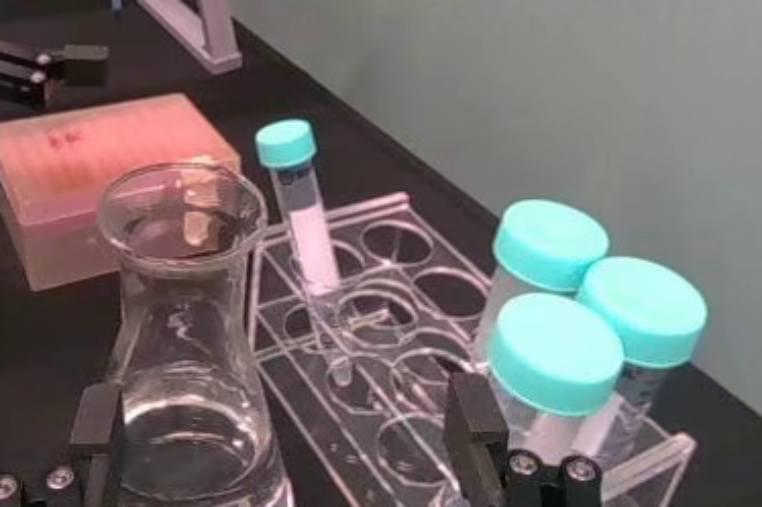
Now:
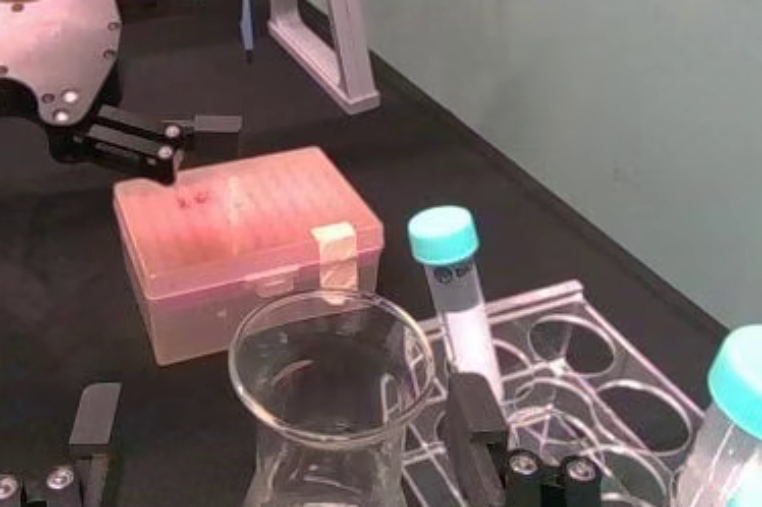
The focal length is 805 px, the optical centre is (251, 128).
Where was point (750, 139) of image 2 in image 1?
[570, 104]
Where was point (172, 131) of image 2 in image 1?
[43, 59]
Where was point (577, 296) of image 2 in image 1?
[404, 205]
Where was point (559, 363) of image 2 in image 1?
[388, 261]
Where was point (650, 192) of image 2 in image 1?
[489, 156]
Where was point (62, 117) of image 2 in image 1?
out of view
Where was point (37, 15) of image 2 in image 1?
out of view
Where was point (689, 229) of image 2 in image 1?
[521, 187]
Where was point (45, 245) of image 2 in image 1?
out of view
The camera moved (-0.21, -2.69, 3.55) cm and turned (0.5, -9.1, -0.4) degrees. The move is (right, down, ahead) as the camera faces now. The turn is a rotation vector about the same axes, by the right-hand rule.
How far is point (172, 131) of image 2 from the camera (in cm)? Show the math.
Same point in image 1: (43, 59)
Lens distortion: small
Corrected for the turn = (43, 59) rotated by (-0.5, 9.1, 0.4) degrees = (176, 67)
Shift in y = 67 - 131 = -64 px
Pixels from centre = 67 - 128 = -61 px
Depth = (focal length * move down - pixels from centre * move ahead) / shift = (805 * (-2.69) - (-61) * 3.55) / (-64) = (-2165.45 - (-216.55)) / (-64) = -1948.9 / (-64) = 30.5 cm
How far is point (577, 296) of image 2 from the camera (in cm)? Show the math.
Same point in image 1: (404, 205)
Lens distortion: small
Corrected for the turn = (404, 205) rotated by (-0.5, 9.1, 0.4) degrees = (541, 217)
Shift in y = 217 - 296 = -79 px
Pixels from centre = 217 - 128 = 89 px
Depth = (focal length * move down - pixels from centre * move ahead) / shift = (805 * (-2.69) - 89 * 3.55) / (-79) = (-2165.45 - 315.95) / (-79) = -2481.4 / (-79) = 31.4 cm
